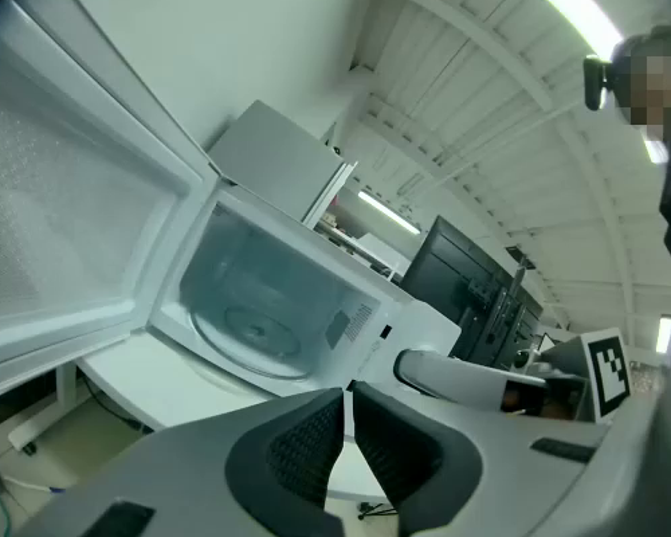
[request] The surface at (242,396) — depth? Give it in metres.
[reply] 0.253m
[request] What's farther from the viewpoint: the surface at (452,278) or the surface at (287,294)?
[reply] the surface at (452,278)
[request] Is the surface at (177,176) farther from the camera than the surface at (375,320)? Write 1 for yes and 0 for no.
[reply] 0
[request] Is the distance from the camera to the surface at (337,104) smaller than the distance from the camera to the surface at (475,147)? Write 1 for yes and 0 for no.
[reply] 1
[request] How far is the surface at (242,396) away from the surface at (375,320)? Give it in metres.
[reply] 0.235m
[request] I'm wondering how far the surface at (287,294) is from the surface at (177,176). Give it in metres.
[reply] 0.392m
